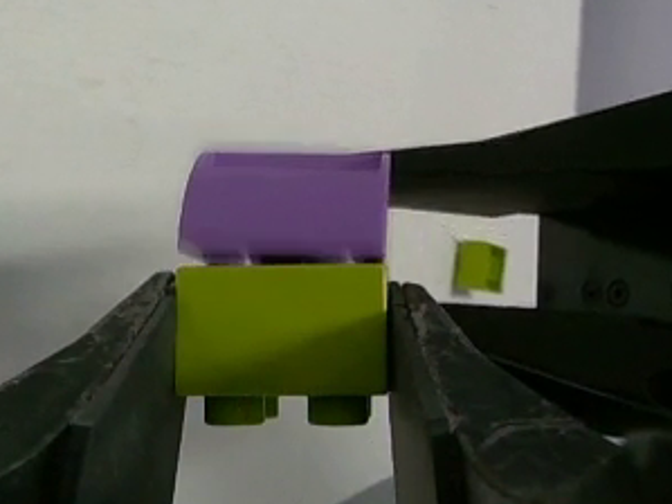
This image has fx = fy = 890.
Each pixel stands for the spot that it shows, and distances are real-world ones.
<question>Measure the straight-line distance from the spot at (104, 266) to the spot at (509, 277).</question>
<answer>400 mm</answer>
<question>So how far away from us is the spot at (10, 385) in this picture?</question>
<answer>96 mm</answer>
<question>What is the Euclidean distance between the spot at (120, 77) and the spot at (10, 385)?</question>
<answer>246 mm</answer>
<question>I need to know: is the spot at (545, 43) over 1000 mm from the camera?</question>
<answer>no</answer>
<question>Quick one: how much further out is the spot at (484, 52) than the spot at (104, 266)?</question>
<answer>262 mm</answer>
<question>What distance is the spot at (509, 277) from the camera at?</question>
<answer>666 mm</answer>
